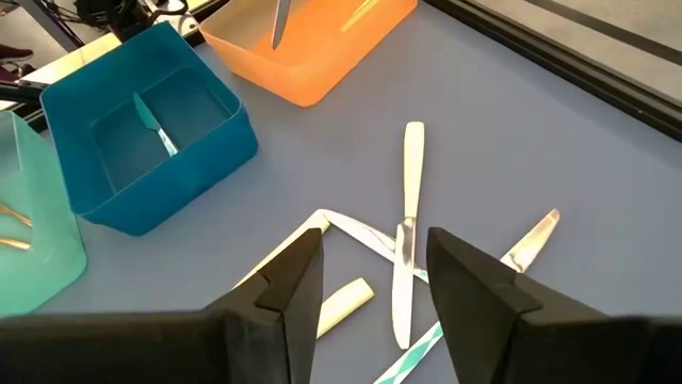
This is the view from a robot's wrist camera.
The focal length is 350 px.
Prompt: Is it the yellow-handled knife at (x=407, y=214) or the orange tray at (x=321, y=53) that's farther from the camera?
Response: orange tray

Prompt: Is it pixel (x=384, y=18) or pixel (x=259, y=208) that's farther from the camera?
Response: pixel (x=384, y=18)

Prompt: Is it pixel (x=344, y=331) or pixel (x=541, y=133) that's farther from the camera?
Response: pixel (x=541, y=133)

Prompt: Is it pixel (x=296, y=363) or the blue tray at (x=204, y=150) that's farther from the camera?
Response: blue tray at (x=204, y=150)

